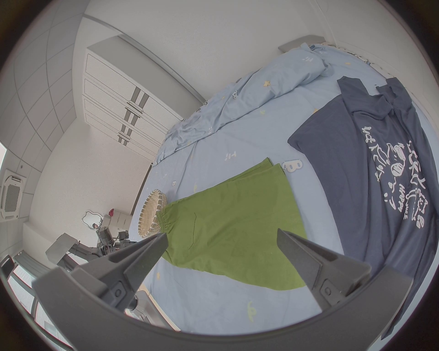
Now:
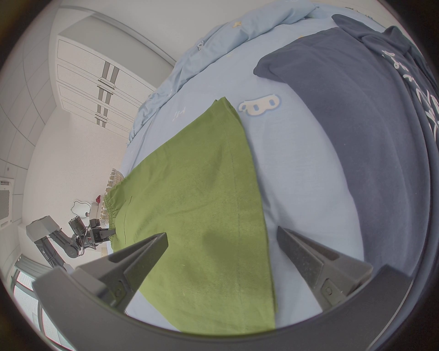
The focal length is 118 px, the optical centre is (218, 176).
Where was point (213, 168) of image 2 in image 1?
[274, 197]
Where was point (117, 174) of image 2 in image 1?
[162, 194]
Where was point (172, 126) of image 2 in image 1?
[227, 164]
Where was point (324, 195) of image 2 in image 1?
[319, 206]
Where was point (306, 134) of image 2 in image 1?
[313, 183]
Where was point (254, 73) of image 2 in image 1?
[288, 142]
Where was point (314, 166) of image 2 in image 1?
[316, 196]
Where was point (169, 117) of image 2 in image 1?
[218, 155]
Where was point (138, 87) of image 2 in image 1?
[165, 115]
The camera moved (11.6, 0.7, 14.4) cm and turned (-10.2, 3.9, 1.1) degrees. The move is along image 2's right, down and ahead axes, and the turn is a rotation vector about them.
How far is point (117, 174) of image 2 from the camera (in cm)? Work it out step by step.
Same point in image 1: (162, 194)
Lens distortion: too large to triangulate
Depth by eye ≈ 40.9 cm
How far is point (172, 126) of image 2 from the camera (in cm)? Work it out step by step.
Same point in image 1: (227, 164)
Lens distortion: too large to triangulate
Depth by eye ≈ 27.6 cm
